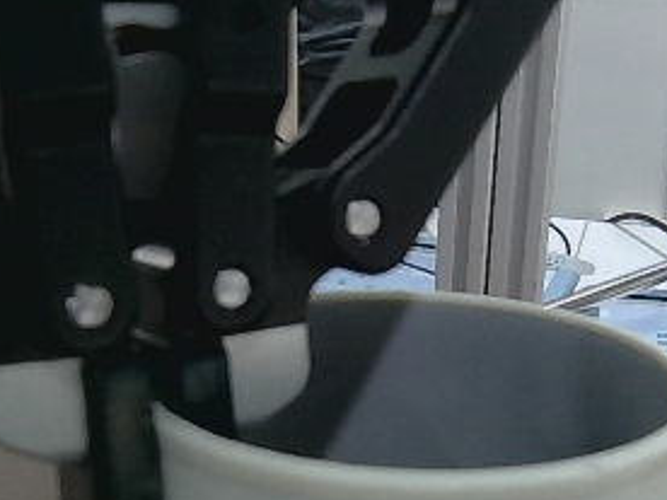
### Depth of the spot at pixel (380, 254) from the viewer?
About 16 centimetres.

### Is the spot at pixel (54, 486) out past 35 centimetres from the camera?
Yes.

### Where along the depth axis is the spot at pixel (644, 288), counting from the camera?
About 101 centimetres.

